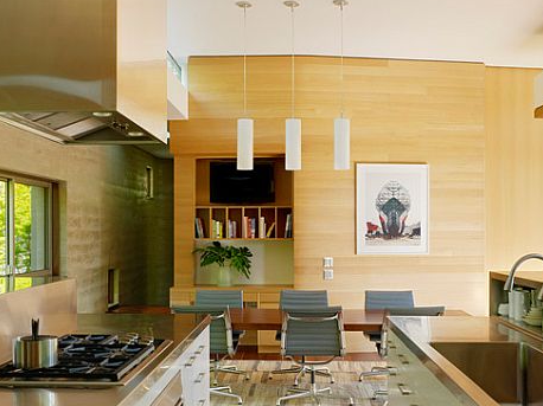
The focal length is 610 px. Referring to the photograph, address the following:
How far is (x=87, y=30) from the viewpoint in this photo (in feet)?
6.96

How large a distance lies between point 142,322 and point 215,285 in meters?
3.98

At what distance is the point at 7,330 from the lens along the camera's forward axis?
7.83ft

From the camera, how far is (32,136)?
617 centimetres

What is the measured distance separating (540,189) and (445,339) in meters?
4.88

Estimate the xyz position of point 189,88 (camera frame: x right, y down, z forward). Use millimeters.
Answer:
(-944, -1316, 6944)

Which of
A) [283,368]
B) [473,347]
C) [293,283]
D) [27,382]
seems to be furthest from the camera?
[293,283]

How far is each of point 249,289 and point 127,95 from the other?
4.83 meters

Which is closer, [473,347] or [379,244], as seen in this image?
[473,347]

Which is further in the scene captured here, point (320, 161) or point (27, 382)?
point (320, 161)

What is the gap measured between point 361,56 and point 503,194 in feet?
7.55

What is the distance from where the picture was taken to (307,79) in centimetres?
694

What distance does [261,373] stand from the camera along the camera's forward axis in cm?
588

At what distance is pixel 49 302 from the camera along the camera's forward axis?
283 centimetres

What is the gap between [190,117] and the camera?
22.8 ft

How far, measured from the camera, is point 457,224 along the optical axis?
6984mm

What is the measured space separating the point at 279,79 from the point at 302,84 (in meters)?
0.28

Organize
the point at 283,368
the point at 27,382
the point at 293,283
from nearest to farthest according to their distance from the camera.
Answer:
the point at 27,382
the point at 283,368
the point at 293,283

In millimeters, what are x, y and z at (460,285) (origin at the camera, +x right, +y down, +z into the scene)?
(2154, 948, 6961)

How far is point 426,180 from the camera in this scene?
22.9 feet

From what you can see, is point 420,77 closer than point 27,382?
No

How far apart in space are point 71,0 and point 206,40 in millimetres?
4072

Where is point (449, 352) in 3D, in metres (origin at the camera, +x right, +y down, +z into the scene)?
(0.80, 0.67, 2.73)
